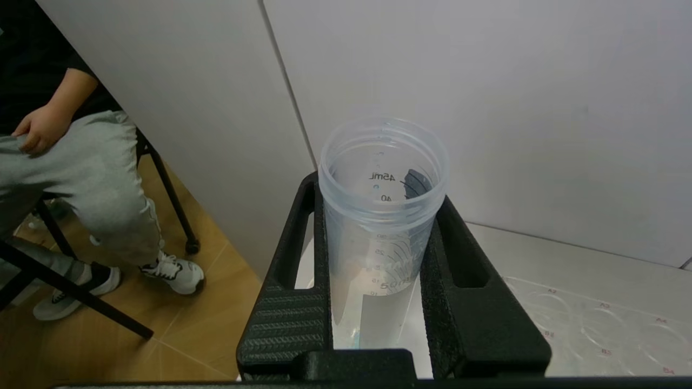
**Question:** How far back from the lens is pixel (556,186) (mm)?
**Answer:** 333 mm

**Question:** Not the pixel distance, the real one: how far is pixel (252,171) from pixel (556,186) (mm)?
**Answer:** 444 mm

**Question:** am i right that pixel (406,29) is further from camera than pixel (398,93)
Reply YES or NO.
**Answer:** NO

**Question:** Pixel (246,165) — depth (mm)?
**Answer:** 585 mm

**Question:** How far is it from pixel (553,166) over to pixel (246,165) (mm)?
**Answer:** 445 mm

**Question:** For my depth test, please say which of pixel (28,191) and pixel (553,166) is the farther object.
**Answer:** Pixel (28,191)

